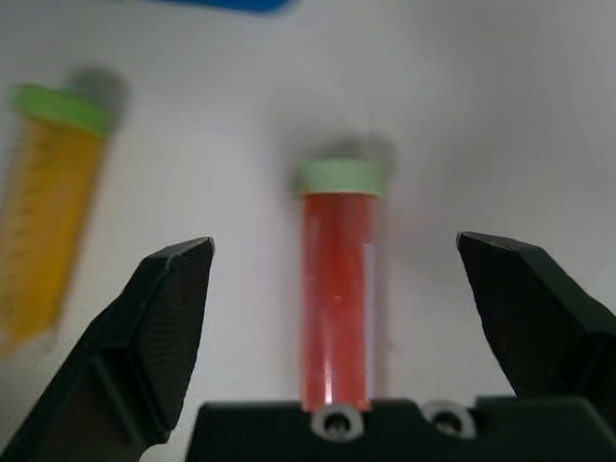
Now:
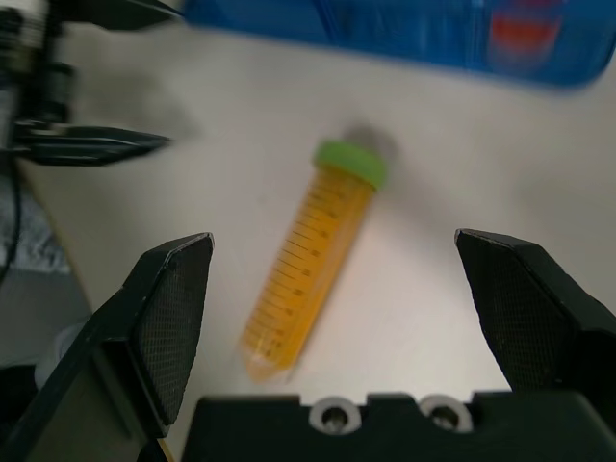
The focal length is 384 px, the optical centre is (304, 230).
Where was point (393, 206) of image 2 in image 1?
[106, 148]
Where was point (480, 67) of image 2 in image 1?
out of view
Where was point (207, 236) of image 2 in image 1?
on the gripper
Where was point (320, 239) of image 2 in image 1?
[29, 194]
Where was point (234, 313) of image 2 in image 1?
out of view
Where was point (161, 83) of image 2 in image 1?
out of view
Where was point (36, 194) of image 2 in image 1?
out of view
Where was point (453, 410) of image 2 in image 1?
on the gripper
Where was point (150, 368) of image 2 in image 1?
on the gripper
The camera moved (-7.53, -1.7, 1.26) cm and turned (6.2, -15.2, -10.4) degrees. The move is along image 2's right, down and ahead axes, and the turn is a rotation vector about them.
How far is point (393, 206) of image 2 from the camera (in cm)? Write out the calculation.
Same point in image 1: (106, 148)
Lens distortion: small
Corrected for the turn = (106, 148) rotated by (-6.2, 15.2, 10.4) degrees = (236, 174)
Shift in x = 236 - 393 = -157 px
Pixels from centre = 236 - 304 = -68 px
Depth = (focal length · move right - pixels from centre · move ahead) / shift = (384 · (-7.53) - (-68) · 1.26) / (-157) = (-2891.52 - (-85.68)) / (-157) = -2805.84 / (-157) = 17.9 cm
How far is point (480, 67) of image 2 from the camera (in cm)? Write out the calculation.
Same point in image 1: out of view, so can't triangulate
Estimated depth ≈ 17.4 cm
